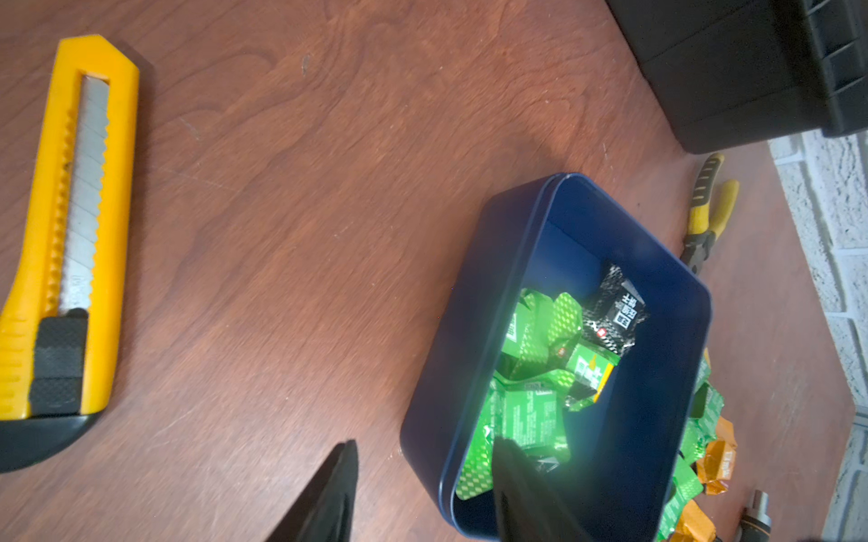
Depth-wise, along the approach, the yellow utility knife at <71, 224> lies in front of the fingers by 0.051 m.
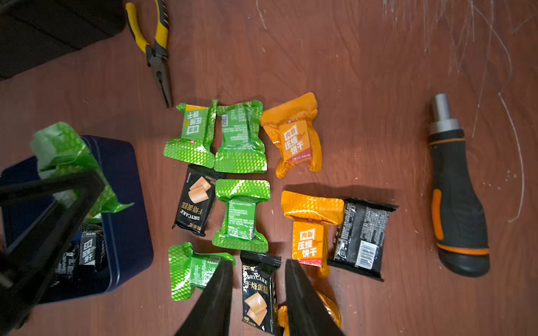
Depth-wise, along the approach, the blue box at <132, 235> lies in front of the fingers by 0.121 m.
